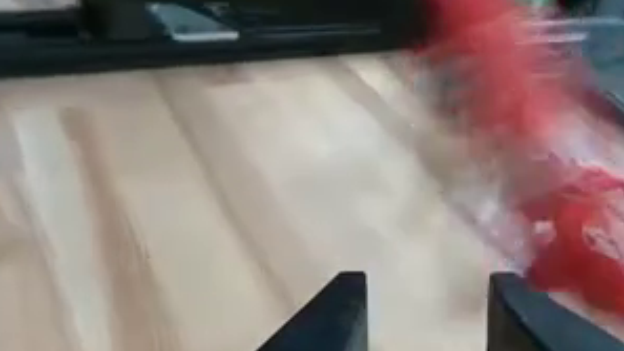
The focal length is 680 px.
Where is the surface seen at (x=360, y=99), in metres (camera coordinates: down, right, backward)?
(-0.059, 0.039, -0.541)

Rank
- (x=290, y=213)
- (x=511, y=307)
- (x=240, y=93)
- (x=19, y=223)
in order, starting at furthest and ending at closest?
(x=240, y=93), (x=290, y=213), (x=19, y=223), (x=511, y=307)

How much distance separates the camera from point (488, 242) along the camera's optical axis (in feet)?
1.337

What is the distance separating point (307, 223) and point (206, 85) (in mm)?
176

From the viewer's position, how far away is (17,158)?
1.388 feet

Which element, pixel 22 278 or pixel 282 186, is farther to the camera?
pixel 282 186

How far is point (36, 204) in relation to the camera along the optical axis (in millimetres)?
389

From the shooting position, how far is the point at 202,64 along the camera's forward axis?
55.5 cm

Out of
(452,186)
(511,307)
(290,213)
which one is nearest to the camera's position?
(511,307)

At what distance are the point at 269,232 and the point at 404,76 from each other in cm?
24.8

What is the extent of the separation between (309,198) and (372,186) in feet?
0.148

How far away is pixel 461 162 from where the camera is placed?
18.92 inches

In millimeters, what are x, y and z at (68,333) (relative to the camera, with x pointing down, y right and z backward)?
(71, -108, -316)

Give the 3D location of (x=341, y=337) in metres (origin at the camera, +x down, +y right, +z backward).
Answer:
(0.019, 0.004, -0.082)

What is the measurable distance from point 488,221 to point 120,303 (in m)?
0.224

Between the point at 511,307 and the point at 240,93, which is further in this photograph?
the point at 240,93

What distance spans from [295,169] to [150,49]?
0.541ft

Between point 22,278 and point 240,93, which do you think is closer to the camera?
point 22,278

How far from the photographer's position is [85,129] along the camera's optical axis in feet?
1.503

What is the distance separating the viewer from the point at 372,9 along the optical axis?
0.130m

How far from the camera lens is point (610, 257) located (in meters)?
0.366

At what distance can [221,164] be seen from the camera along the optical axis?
44.2cm

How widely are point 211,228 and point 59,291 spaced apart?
3.39 inches
